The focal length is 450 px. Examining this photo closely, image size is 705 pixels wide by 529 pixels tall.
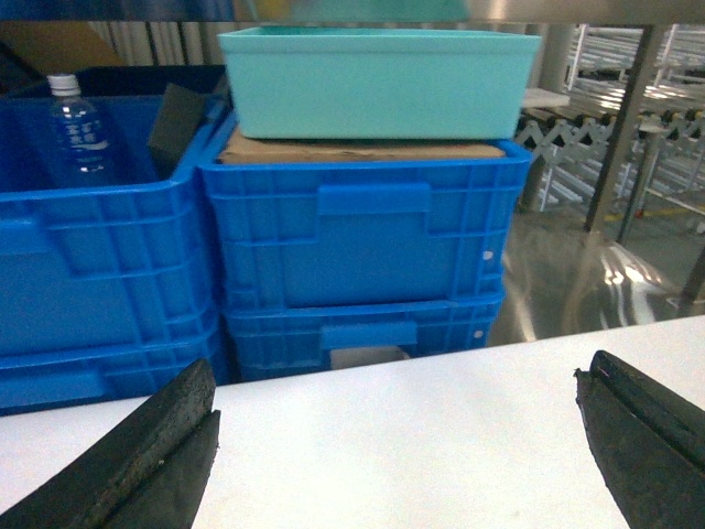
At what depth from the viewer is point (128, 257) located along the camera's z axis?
36.8 centimetres

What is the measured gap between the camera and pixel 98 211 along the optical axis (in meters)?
0.34

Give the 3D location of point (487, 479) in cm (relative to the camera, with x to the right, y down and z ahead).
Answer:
(10.1, 16.8, 35.9)

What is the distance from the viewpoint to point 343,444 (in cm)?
38.8

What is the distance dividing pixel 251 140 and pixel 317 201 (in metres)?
0.13

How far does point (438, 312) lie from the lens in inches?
19.58

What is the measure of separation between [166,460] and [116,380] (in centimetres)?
40.7

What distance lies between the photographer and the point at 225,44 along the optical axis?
0.42 meters

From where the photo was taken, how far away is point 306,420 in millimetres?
409

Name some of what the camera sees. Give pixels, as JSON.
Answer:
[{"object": "water bottle", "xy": [76, 132]}]

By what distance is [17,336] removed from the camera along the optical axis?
15.24 inches

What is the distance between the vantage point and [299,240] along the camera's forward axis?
0.43m

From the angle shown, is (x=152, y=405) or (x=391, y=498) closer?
(x=152, y=405)

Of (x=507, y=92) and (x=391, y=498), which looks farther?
(x=507, y=92)

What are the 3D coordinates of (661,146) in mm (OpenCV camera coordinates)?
(919, -395, 1357)

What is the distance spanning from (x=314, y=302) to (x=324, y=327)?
0.03 metres

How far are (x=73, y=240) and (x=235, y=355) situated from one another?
21.5cm
